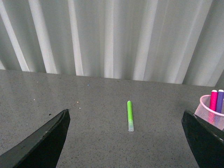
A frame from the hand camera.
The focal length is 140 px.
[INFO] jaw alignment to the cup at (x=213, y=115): right 10.5 in; down 7.4 in
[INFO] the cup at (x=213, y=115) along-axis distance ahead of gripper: 8.1 in
